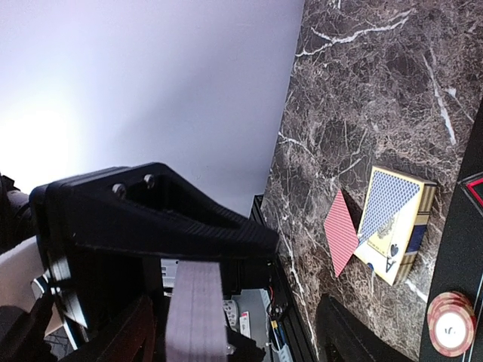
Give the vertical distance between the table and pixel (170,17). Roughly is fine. About 24 cm.
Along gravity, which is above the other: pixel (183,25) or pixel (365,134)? Pixel (183,25).
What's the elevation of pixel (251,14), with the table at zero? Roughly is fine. About 9 cm.
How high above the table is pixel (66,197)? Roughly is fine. About 23 cm.
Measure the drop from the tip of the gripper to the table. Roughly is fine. About 17 cm.
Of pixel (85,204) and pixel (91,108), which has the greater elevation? Pixel (91,108).
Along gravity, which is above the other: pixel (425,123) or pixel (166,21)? Pixel (166,21).
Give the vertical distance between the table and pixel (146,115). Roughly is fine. About 27 cm.
